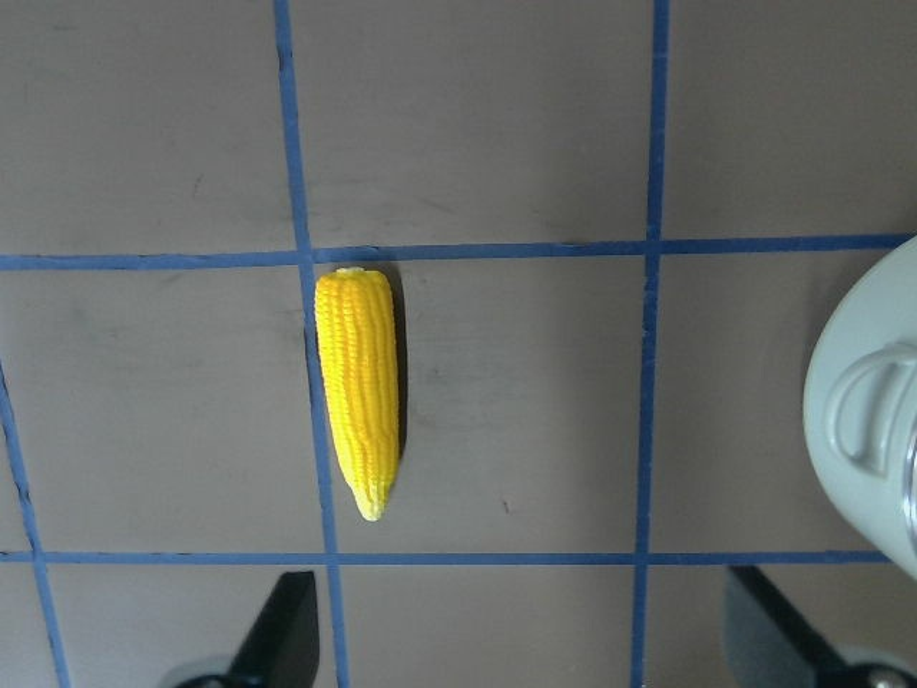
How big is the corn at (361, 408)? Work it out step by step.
Physical size ≈ 18.1 cm
Endpoints: (351, 268), (369, 519)
Size in pixels = sqrt((369 - 351)^2 + (519 - 268)^2) = 252 px
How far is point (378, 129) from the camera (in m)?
0.438
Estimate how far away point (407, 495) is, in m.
0.502
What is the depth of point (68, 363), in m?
0.488
